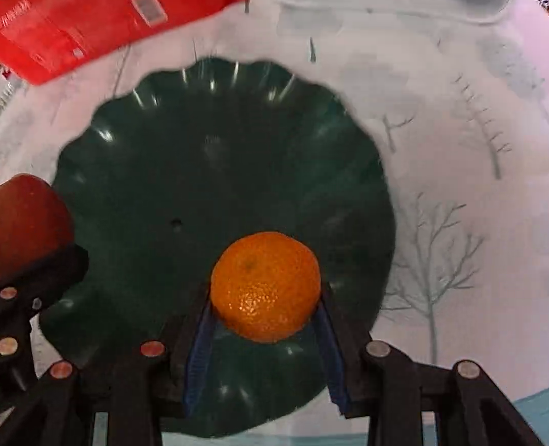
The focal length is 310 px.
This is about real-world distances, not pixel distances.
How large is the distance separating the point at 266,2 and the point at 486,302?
0.31 metres

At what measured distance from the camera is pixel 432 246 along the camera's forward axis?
0.16 metres

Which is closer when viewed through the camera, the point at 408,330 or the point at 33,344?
the point at 408,330

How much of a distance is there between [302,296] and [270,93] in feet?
0.45

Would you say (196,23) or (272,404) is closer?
(272,404)

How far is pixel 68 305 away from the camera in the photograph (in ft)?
0.55

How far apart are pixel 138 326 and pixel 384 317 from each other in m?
0.14

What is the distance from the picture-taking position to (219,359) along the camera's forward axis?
15.4 cm

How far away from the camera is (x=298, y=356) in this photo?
137 millimetres

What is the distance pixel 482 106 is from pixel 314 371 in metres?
0.21

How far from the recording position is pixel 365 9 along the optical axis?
228 millimetres

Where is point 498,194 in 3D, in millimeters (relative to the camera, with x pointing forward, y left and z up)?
(162, -144, 16)

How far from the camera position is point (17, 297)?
0.08m

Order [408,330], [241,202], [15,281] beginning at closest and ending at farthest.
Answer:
[15,281]
[408,330]
[241,202]

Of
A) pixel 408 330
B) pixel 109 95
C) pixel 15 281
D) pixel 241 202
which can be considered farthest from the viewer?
pixel 109 95

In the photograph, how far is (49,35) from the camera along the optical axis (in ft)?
0.68

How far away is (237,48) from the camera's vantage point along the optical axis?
0.759 ft

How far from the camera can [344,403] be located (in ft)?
0.21

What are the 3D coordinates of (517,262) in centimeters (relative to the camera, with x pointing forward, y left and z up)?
(14.8, -15.0, -2.6)

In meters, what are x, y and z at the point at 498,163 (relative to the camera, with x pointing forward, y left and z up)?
(0.168, -0.152, 0.038)

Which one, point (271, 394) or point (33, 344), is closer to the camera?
point (271, 394)

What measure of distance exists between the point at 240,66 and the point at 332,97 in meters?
0.07

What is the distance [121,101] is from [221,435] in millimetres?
226
